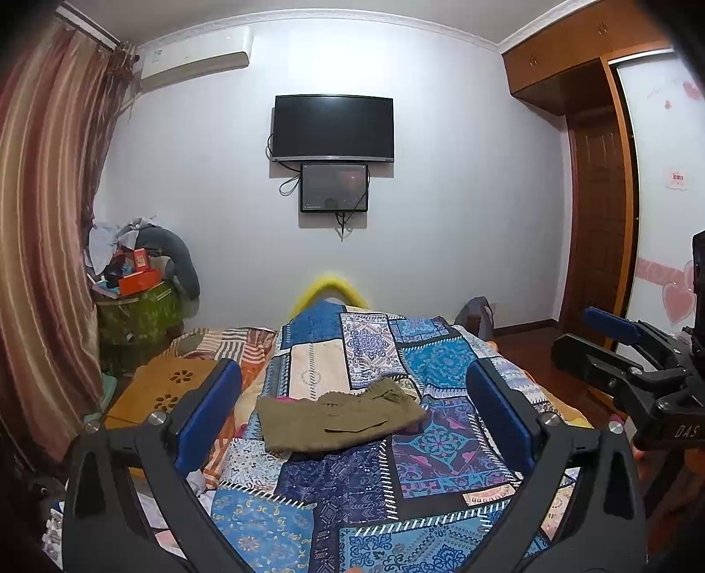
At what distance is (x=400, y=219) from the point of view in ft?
5.559

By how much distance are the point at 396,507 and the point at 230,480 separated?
274 mm

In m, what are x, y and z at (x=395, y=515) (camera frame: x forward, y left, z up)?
(0.258, -0.054, -0.306)

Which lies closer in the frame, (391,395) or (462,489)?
(462,489)

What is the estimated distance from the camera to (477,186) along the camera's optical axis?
1.716m

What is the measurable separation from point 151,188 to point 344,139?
1.334 metres

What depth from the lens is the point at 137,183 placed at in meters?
1.338

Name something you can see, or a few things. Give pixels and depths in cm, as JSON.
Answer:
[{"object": "blue patchwork bedspread", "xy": [353, 494], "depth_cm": 30.8}]

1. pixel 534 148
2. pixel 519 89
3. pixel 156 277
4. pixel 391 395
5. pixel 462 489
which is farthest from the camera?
pixel 534 148

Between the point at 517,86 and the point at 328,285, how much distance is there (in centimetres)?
218.0

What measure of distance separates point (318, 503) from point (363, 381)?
0.419 meters

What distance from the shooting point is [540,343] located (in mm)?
1867

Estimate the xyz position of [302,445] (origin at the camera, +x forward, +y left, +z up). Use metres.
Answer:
(0.429, 0.095, -0.297)

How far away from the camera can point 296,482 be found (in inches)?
14.36

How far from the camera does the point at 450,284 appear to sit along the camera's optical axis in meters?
1.871

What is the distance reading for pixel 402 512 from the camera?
262 millimetres

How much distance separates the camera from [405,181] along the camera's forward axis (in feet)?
5.362

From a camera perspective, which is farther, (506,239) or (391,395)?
(506,239)
